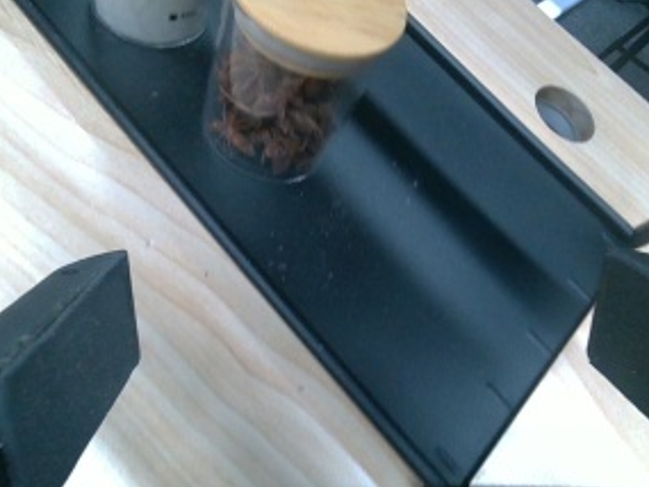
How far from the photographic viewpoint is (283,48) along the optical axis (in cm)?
16.3

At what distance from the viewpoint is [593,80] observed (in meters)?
0.381

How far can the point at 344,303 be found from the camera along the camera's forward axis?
0.719 feet

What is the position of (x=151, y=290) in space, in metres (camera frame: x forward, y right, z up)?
(0.210, -0.074, -0.020)

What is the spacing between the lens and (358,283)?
0.742 ft

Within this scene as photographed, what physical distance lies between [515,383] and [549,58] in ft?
0.867

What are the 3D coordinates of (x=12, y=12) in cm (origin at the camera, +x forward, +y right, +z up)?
(24.3, -15.8, 11.7)

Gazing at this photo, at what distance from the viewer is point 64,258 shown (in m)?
0.204

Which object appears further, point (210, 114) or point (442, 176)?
point (442, 176)

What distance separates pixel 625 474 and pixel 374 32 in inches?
9.42

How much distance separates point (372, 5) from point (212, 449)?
17.8 cm

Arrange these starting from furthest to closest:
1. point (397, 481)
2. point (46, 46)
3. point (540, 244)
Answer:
1. point (540, 244)
2. point (46, 46)
3. point (397, 481)

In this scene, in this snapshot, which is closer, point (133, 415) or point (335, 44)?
point (335, 44)

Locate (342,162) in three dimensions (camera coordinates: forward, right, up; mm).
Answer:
(253, 9, 41)

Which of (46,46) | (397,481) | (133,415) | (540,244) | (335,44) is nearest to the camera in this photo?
(335,44)

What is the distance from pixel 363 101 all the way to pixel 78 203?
0.157 m

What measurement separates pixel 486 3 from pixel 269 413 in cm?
34.2

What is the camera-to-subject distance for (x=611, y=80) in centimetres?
38.9

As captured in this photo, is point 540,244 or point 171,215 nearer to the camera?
point 171,215

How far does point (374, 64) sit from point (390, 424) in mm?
140

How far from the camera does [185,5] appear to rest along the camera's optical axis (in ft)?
0.750

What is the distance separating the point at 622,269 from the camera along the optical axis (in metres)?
0.082

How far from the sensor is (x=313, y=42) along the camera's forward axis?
0.527 feet
